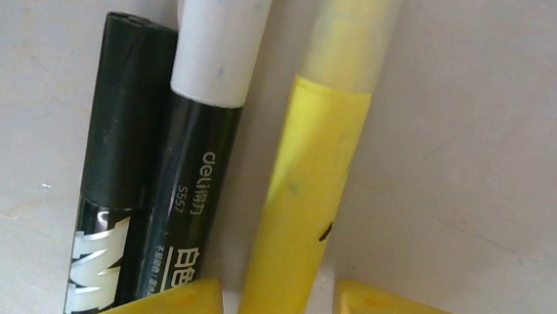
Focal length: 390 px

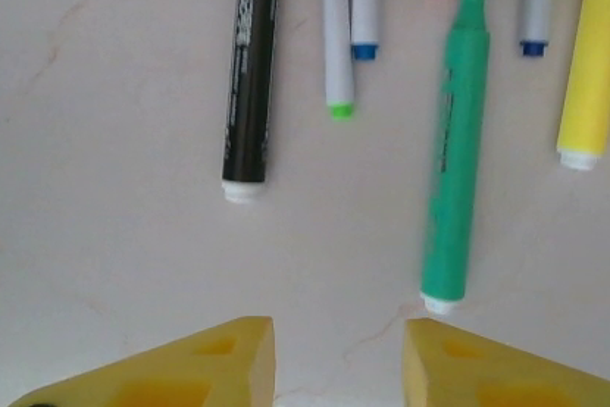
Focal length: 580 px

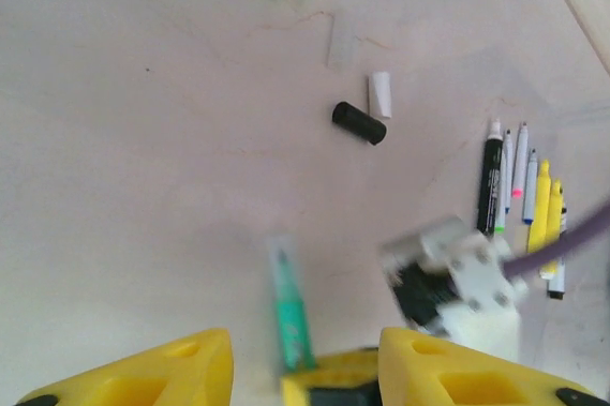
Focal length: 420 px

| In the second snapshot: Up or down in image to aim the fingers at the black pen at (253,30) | up |
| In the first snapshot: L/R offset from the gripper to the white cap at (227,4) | left by 0.9 cm |
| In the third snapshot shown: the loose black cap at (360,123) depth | 26.9 cm |
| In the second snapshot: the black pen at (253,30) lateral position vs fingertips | left by 2.9 cm |
